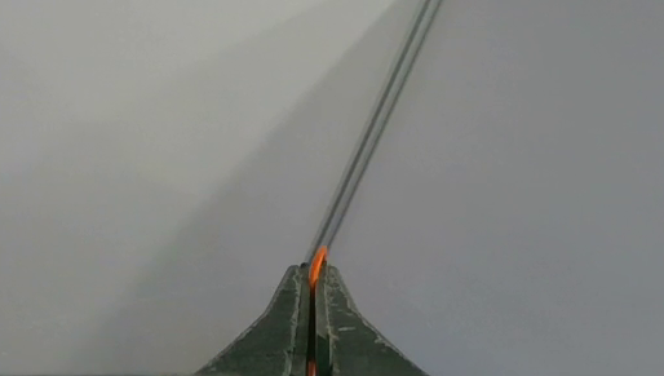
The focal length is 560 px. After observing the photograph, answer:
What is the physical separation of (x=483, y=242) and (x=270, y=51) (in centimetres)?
48.0

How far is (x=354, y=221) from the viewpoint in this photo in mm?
1097

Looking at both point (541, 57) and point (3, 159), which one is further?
point (541, 57)

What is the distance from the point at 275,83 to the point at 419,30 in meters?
0.340

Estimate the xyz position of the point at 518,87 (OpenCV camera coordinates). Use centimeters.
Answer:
(30.7, -16.6, 92.7)

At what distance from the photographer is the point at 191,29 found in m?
0.663

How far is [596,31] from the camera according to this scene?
86.5 cm

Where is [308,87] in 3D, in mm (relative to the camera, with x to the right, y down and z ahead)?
(-39, -158, 883)

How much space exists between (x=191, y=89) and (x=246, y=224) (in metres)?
0.289

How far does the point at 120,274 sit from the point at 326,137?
1.369ft

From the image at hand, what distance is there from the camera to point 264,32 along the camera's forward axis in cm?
75.8

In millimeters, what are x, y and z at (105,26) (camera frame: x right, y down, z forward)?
(-237, -168, 578)

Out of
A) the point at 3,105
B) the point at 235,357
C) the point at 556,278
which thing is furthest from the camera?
the point at 556,278

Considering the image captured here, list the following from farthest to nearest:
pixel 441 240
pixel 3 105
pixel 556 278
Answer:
1. pixel 441 240
2. pixel 556 278
3. pixel 3 105

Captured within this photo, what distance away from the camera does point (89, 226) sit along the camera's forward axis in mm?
680

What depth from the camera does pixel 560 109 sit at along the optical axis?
89.1 cm

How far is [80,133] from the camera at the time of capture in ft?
2.012

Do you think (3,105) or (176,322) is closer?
(3,105)

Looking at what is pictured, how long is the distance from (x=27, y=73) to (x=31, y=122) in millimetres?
53

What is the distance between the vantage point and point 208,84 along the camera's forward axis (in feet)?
2.375

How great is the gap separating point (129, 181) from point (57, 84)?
0.166 metres

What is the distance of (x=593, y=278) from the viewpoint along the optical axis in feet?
2.823
